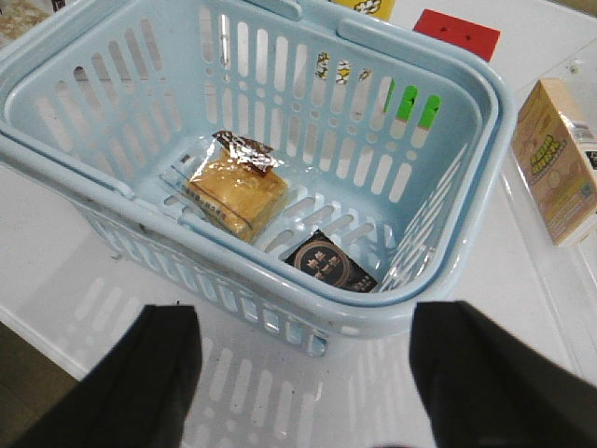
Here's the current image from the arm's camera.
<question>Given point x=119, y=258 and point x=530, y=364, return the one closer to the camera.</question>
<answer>point x=530, y=364</answer>
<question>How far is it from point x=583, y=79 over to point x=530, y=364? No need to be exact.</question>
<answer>19 inches</answer>
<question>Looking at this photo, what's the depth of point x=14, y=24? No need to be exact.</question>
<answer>20 inches</answer>
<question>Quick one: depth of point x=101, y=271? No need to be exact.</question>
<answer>17 inches</answer>
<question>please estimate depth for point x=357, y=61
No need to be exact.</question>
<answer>14 inches</answer>
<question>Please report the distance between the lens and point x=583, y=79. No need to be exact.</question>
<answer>19 inches</answer>
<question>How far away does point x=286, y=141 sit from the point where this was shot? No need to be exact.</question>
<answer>18 inches</answer>
